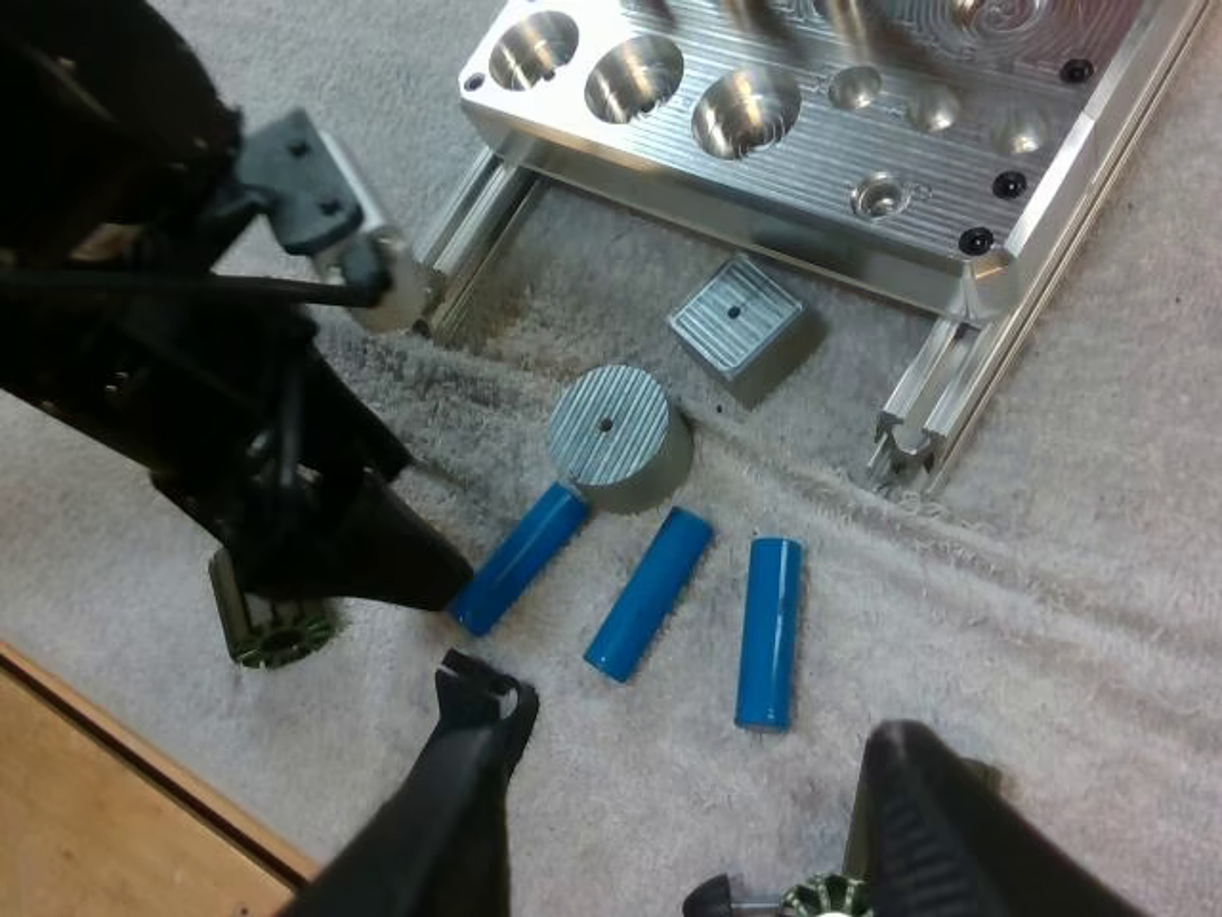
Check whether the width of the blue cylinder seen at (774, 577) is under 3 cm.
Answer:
yes
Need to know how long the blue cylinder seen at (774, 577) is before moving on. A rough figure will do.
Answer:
6 cm
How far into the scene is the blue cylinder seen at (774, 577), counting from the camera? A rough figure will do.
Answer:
40 cm
